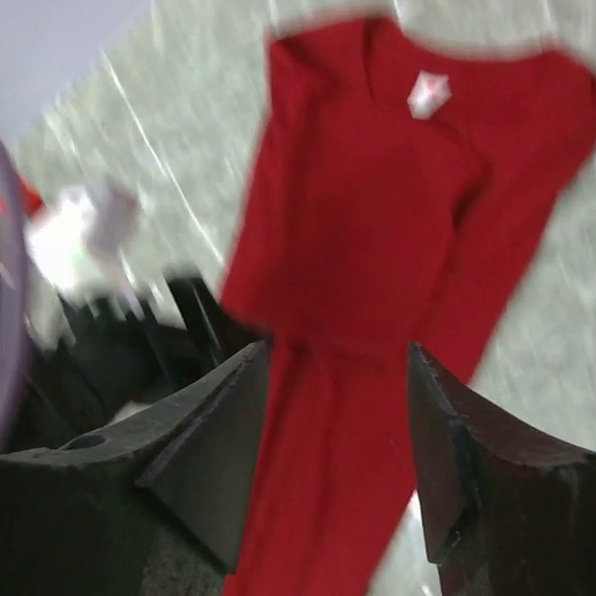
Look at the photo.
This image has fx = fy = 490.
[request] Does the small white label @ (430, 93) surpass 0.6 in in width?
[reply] Yes.
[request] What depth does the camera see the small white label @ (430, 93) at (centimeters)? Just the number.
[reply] 37.9
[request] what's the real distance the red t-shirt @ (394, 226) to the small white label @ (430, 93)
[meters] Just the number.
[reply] 0.107
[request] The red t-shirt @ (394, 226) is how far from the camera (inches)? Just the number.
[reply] 15.2
